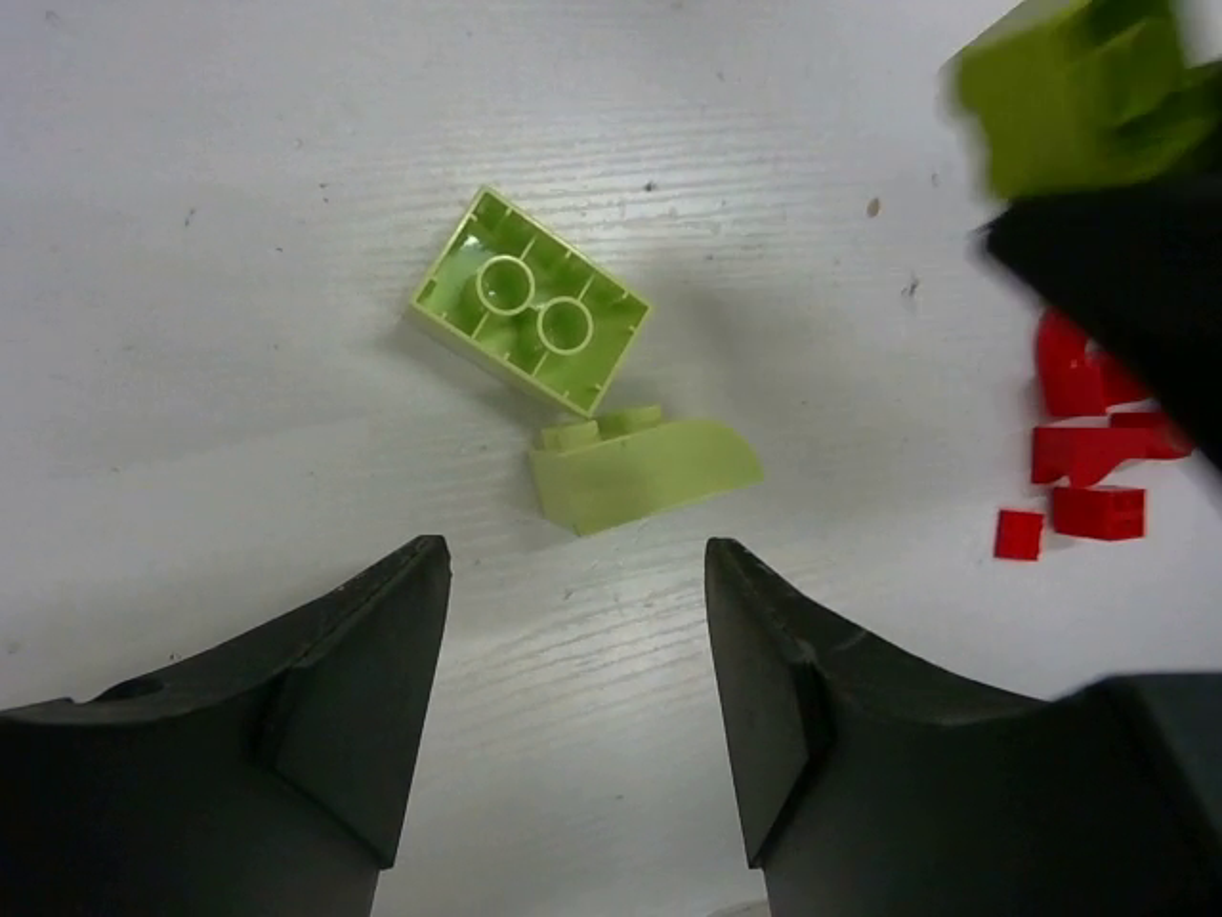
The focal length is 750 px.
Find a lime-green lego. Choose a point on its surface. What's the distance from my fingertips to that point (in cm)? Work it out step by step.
Where the fingertips would meet: at (586, 550), depth ~ 14.9 cm
Lime-green lego: at (510, 295), depth ~ 16.9 cm
Forward = object depth - fingertip depth = 16.9 - 14.9 = 2.0 cm
Right of the fingertips ~ -1.8 cm
Down from the fingertips ~ -5.6 cm
Distance = sqrt(forward**2 + right**2 + down**2) = sqrt(2.0**2 + (-1.8)**2 + (-5.6)**2) = 6.2 cm
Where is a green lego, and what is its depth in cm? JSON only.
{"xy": [1083, 96], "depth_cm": 10.9}
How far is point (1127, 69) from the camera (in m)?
0.112
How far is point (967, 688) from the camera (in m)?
0.074
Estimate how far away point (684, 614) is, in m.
0.207
